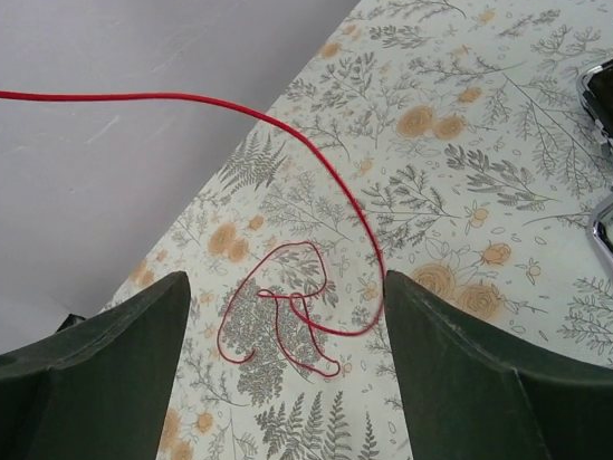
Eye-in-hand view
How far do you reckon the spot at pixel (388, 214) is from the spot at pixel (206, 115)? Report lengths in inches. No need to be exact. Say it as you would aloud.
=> Fourteen inches
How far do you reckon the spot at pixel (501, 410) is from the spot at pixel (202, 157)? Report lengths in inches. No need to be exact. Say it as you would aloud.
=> Twenty-five inches
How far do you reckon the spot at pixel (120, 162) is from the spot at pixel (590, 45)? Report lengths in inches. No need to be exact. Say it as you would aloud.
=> Twenty-two inches
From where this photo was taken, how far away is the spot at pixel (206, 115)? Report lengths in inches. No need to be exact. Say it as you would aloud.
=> Twenty-five inches
